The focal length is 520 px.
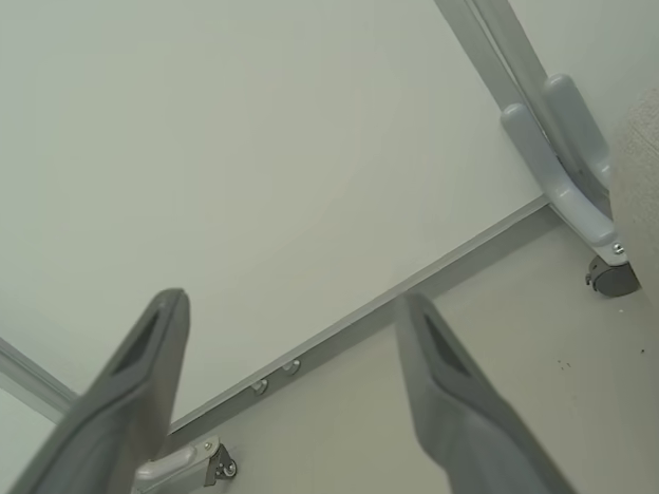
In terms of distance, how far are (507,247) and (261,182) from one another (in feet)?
1.422

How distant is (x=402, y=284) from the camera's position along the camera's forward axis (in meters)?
0.922

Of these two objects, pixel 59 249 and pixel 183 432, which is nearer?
pixel 59 249

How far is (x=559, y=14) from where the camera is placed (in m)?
0.719

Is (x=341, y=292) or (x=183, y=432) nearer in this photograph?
(x=341, y=292)

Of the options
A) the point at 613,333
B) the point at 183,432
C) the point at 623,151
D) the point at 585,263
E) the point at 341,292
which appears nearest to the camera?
the point at 623,151

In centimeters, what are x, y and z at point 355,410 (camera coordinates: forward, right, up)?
(87.9, 4.3, -27.8)

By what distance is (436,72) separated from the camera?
0.752 metres

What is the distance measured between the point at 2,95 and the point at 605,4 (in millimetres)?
844

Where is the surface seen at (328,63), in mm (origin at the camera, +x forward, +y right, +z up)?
(736, -2, 255)

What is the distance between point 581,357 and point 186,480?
770 mm

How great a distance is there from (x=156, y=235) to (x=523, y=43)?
0.618 meters

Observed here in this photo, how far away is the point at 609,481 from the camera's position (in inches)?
22.33

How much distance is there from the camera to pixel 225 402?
3.792ft

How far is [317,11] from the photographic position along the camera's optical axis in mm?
703

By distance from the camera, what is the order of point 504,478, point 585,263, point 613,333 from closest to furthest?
point 504,478
point 613,333
point 585,263

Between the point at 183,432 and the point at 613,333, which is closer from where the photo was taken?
the point at 613,333

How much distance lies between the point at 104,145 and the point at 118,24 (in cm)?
17.8

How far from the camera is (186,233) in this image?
85.2 cm

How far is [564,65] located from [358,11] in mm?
294

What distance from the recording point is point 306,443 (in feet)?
2.932

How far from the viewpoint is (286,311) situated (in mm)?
940

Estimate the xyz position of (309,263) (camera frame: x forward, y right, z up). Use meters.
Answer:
(0.892, -0.034, -0.030)
